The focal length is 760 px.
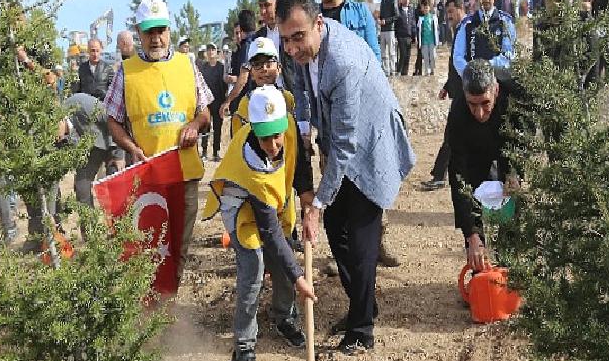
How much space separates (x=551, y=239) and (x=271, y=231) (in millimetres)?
1585

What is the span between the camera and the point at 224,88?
1385 cm

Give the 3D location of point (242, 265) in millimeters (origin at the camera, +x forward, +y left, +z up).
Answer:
(4338, 350, -482)

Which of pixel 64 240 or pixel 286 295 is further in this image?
pixel 286 295

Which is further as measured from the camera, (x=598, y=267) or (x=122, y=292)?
(x=122, y=292)

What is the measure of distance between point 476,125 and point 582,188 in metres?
2.02

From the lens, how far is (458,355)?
458 centimetres

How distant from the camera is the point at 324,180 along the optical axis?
13.9 feet

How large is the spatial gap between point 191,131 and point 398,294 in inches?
74.7

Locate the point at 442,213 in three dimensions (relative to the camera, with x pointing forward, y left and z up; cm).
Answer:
(792, -143, -34)

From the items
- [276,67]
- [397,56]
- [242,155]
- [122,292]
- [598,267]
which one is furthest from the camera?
[397,56]

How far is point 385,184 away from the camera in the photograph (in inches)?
176

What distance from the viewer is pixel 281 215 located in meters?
4.58

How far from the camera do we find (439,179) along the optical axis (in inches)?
355

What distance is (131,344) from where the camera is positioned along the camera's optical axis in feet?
11.2

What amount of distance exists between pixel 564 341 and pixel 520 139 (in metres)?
1.11

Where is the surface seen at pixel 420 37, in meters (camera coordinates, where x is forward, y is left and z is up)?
(16.03, -2.43, 3.01)

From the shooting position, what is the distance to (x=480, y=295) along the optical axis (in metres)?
4.81

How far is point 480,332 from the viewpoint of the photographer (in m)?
4.81

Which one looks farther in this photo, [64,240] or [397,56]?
[397,56]

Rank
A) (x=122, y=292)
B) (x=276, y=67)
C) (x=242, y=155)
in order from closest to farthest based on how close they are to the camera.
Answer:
(x=122, y=292)
(x=242, y=155)
(x=276, y=67)

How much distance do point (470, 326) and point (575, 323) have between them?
7.06 ft

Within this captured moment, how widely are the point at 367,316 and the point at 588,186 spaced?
207cm
